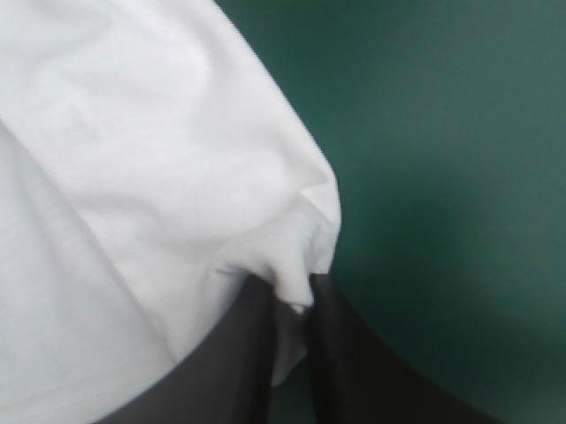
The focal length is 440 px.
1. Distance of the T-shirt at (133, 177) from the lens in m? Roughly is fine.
~0.13 metres.
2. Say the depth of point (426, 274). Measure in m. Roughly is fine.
~0.12 metres.
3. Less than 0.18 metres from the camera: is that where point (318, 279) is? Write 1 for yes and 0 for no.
1
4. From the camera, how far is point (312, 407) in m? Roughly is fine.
~0.13 metres.
